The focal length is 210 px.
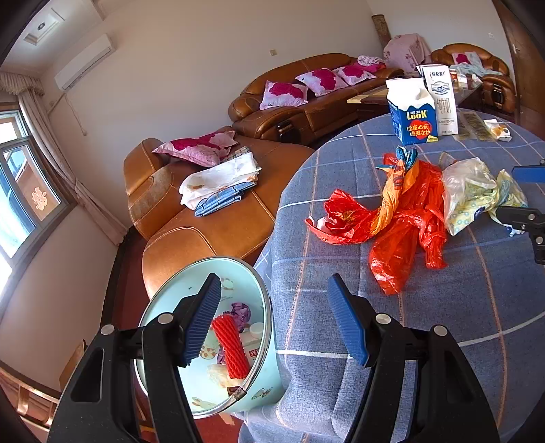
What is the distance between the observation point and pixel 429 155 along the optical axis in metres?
0.251

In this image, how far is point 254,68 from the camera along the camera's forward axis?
216.9 cm

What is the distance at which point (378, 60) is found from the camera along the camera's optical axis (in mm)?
1954

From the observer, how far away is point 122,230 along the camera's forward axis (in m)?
2.102

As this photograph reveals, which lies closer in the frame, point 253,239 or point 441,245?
point 441,245

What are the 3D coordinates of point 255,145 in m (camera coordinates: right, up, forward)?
(-0.119, 0.533, 1.413)

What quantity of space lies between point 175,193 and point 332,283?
1.104 metres

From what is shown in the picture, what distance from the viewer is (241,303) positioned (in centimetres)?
34.8

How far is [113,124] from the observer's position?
1.738m

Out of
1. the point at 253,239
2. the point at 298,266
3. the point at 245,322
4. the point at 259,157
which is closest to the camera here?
the point at 298,266

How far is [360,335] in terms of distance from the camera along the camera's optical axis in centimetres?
6.7

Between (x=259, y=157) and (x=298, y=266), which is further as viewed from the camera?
(x=259, y=157)

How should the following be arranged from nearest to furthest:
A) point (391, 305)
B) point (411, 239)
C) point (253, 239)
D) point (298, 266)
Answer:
point (391, 305)
point (411, 239)
point (298, 266)
point (253, 239)

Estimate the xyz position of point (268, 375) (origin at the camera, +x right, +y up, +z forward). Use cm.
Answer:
(-0.4, -15.1, 16.8)

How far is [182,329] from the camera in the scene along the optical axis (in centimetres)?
6.9

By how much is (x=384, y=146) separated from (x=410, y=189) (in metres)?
0.164

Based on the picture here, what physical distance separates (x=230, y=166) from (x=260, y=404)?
1058 mm

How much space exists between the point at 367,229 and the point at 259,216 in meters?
0.634

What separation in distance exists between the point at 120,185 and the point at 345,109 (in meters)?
2.652

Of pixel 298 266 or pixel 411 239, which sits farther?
pixel 298 266

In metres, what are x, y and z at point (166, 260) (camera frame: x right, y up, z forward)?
(-0.439, -0.160, 0.792)

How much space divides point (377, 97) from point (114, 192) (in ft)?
9.218

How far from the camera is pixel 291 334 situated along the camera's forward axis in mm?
153
